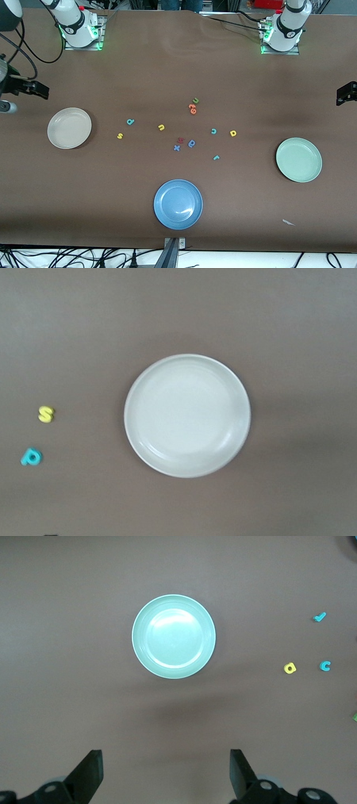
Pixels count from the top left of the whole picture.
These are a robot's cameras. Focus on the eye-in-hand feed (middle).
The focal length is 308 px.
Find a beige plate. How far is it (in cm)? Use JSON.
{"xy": [188, 415], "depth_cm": 50.1}
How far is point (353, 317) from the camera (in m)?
0.47
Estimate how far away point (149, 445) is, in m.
0.51
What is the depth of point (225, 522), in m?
0.56
